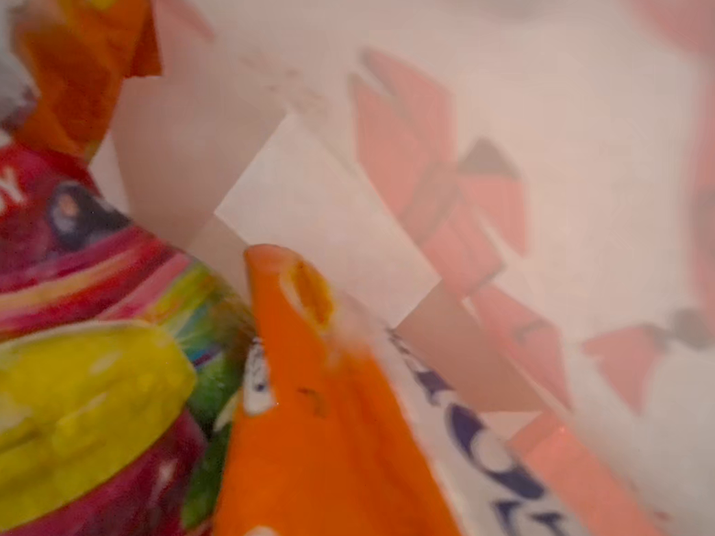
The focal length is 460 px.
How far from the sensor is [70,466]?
84 mm

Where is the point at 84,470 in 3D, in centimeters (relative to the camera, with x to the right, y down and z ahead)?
(-5.2, 3.6, 8.4)

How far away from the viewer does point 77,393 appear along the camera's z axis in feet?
0.29

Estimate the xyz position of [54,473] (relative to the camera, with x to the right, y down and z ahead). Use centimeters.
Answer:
(-5.6, 3.5, 8.2)

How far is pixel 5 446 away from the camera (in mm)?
80

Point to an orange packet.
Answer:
(345,503)

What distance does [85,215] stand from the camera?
0.10 meters

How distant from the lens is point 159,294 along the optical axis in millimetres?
106

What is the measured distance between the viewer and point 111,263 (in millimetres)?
103

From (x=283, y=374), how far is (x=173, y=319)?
34 mm

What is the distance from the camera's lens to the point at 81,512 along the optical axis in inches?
3.21

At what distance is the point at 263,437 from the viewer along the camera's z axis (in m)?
0.08
